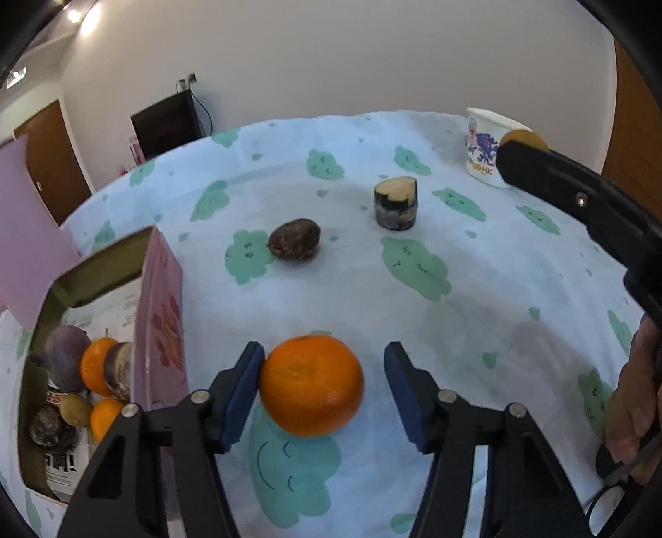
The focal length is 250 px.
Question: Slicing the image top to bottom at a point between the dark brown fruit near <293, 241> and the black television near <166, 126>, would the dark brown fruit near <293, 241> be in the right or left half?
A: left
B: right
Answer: B

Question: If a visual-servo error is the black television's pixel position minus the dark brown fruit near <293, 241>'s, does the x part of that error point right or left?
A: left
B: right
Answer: A

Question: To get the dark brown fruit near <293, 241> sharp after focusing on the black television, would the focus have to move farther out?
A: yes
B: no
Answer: B

